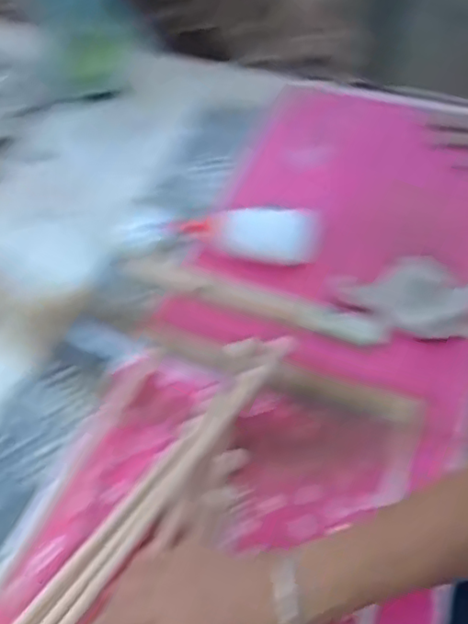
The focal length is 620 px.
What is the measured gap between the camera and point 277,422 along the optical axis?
59.0 cm

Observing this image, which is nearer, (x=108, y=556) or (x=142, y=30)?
(x=108, y=556)

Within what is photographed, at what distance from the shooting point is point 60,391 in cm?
63.0

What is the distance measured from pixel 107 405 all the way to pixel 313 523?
230 millimetres

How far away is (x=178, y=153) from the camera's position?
0.879 meters

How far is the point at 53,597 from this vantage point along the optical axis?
49.1cm

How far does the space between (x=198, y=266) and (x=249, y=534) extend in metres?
0.303

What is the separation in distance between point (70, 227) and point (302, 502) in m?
0.456

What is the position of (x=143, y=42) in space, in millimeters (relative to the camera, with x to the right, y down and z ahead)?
(-137, -410, 941)

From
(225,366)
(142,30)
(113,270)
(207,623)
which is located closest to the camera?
(207,623)

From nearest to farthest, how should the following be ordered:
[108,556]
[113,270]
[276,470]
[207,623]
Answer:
1. [207,623]
2. [108,556]
3. [276,470]
4. [113,270]

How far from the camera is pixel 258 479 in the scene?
0.560 metres

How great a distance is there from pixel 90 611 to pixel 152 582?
0.073 m

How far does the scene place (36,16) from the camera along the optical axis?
3.204ft

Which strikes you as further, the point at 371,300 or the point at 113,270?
the point at 113,270

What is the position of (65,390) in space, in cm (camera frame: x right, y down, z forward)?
(-16.9, 7.8, 63.2)

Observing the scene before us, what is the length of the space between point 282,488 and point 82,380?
23.1 centimetres

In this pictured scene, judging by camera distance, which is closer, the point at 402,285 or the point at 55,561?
the point at 55,561

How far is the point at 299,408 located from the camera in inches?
23.53

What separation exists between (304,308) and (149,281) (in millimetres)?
177

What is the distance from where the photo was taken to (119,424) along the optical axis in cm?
61.3

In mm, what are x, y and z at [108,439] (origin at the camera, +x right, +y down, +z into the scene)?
(-120, 123, 604)

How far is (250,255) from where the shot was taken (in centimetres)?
72.0
